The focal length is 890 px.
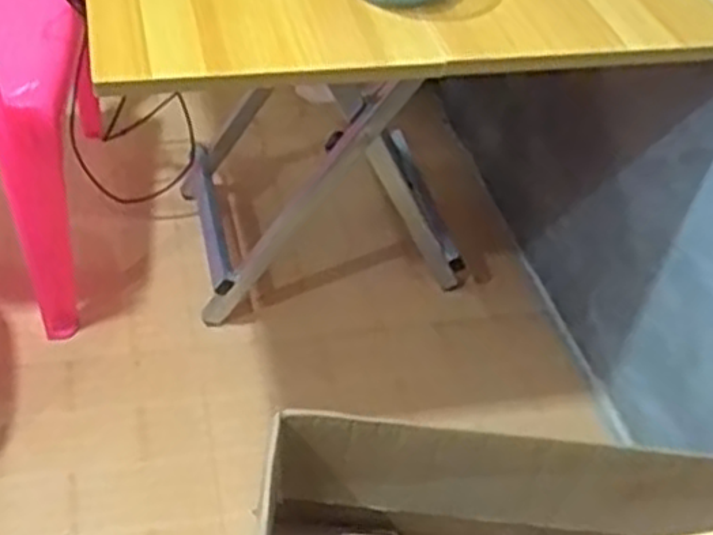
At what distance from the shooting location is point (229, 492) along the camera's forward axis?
100.7 cm

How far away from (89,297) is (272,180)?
400mm

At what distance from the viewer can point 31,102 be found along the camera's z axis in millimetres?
1006

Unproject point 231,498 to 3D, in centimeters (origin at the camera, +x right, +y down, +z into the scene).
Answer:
(-14.5, 26.5, 99.9)

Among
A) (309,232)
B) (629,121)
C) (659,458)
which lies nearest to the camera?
(659,458)

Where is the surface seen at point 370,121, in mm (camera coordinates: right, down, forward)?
(12, -162, 1003)

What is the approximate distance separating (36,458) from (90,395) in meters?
0.11

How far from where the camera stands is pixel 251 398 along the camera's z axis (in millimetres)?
1112

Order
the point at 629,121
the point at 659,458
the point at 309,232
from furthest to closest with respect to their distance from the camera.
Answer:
1. the point at 309,232
2. the point at 629,121
3. the point at 659,458

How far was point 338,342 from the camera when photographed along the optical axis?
121.5cm

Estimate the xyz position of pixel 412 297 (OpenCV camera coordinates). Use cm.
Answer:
(7.6, 4.4, 129.1)

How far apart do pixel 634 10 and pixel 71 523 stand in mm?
790

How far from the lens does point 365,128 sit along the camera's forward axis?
1015 mm

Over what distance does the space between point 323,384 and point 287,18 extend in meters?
0.52

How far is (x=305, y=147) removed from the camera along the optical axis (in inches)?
62.70

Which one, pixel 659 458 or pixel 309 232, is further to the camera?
pixel 309 232

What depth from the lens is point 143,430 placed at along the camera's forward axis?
1070mm

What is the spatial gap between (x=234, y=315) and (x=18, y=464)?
1.163 ft

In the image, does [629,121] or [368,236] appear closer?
[629,121]

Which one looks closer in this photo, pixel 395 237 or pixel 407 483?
pixel 407 483

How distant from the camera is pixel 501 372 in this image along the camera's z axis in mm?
1225

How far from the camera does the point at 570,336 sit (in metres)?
1.26

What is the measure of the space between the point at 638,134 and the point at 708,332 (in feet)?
0.80
